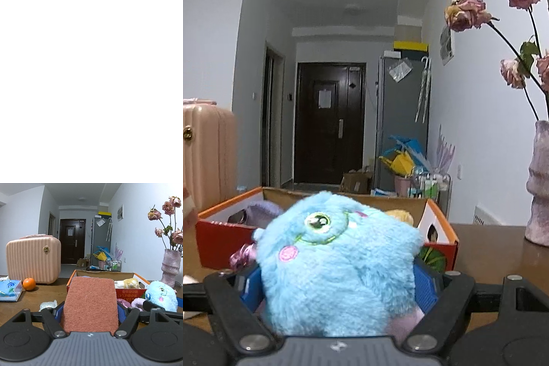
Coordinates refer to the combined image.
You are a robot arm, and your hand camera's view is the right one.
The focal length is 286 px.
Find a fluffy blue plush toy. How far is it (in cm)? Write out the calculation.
Position in the image: (339, 260)
Edges: (257, 264), (413, 264)
Apparent size = 413 - 257 = 156 px
Physical size: about 6.9 cm
Distance = focal length * physical size / apparent size = 286 * 6.9 / 156 = 12.7 cm
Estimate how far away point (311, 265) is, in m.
0.113
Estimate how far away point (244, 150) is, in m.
3.035
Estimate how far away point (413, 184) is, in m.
2.212
